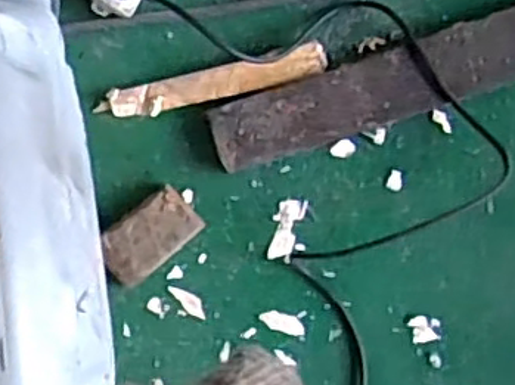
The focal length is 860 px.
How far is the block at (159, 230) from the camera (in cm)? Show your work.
Edges: (107, 270), (190, 204)
Real size ≈ 11.7 cm
Apparent size = √((190 − 107)² + (270 − 204)²) = 106 px
Distance = focal length × real size / apparent size = 860 × 11.7 / 106 = 94.9 cm
